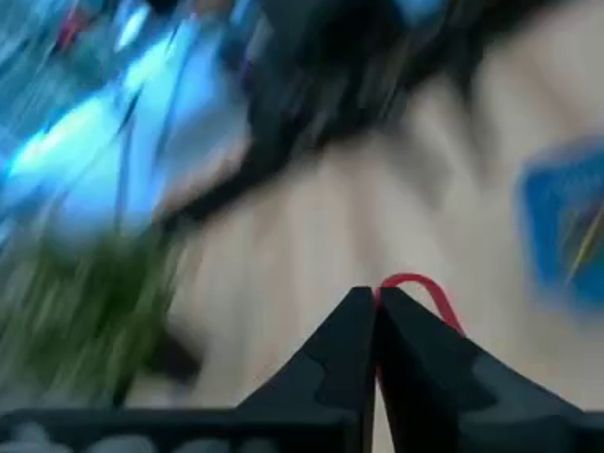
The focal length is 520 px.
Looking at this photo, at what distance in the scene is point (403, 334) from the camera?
82 millimetres

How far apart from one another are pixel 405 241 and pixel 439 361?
0.418m

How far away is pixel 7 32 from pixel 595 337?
4030mm

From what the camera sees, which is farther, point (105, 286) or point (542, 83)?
point (542, 83)

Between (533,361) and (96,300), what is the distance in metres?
0.339

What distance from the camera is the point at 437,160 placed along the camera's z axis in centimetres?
52.1

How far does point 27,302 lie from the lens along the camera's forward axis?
1.441 ft

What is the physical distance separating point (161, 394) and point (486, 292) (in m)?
0.375

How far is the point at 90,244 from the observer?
454 mm

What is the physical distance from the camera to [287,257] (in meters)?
0.585

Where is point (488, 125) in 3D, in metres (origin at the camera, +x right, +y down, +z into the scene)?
(0.187, -0.102, 0.505)

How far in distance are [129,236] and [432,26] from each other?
328 mm

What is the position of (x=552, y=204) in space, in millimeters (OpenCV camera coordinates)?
(184, -16, 367)

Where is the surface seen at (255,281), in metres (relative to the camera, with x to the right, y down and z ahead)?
(-0.052, 0.063, 0.595)

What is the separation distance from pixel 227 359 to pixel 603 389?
0.357 metres

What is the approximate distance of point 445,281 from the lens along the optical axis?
42.4cm

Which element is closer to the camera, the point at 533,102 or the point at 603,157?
the point at 603,157

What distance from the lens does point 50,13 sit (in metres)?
3.493

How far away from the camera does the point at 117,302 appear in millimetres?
444

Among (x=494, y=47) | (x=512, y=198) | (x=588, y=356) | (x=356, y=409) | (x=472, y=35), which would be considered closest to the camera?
(x=356, y=409)

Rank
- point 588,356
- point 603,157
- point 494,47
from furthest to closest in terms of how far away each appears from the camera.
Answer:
1. point 494,47
2. point 603,157
3. point 588,356

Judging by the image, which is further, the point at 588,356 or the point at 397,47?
the point at 588,356

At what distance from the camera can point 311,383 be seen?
6.6 centimetres
